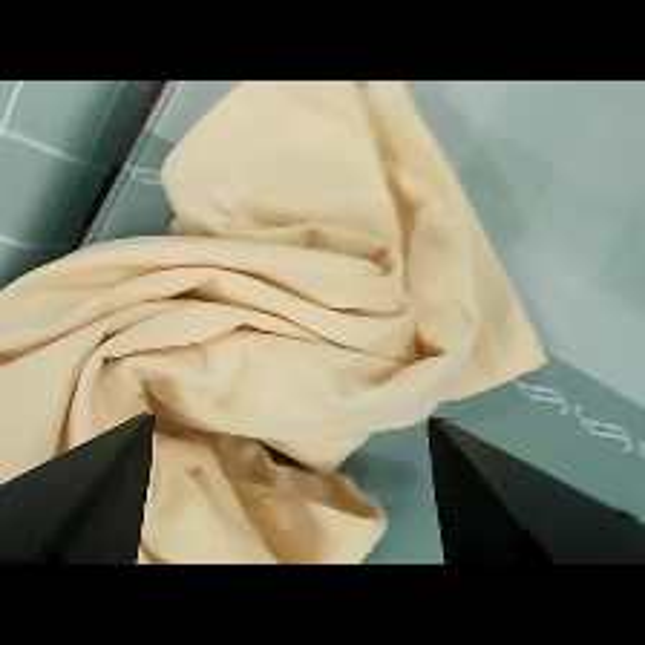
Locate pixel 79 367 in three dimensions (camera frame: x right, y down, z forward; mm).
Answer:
(-95, 14, 297)

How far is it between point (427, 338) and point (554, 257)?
78mm

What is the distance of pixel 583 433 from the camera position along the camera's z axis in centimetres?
34.4

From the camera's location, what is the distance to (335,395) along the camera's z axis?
0.999ft

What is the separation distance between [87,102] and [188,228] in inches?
2.85

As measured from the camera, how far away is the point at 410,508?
34.4 centimetres

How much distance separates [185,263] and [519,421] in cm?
18.1

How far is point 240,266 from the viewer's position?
0.983 feet

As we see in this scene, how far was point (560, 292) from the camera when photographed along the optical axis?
0.339 meters

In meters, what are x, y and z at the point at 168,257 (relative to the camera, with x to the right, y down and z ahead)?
(-0.056, -0.033, 0.296)

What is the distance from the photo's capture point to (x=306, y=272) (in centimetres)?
30.1

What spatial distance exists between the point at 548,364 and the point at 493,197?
0.087 metres

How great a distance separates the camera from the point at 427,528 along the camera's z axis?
34.5cm

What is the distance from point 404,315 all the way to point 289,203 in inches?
2.88

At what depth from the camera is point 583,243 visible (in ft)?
1.103

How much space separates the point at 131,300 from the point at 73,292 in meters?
0.025

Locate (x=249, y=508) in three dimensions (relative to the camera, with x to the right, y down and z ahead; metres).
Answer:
(-0.023, 0.080, 0.315)

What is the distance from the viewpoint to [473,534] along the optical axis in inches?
3.83
